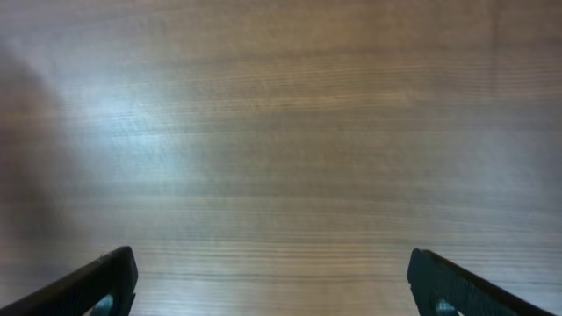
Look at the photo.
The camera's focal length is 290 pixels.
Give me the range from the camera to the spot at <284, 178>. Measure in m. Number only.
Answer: 0.272
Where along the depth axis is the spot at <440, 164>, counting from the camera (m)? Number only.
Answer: 0.255
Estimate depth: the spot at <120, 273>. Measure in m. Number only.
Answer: 0.085
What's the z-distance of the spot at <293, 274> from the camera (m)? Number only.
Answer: 0.269
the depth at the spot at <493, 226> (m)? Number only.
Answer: 0.248
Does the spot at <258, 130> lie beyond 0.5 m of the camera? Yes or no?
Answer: No
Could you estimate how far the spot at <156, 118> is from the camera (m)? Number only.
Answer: 0.290
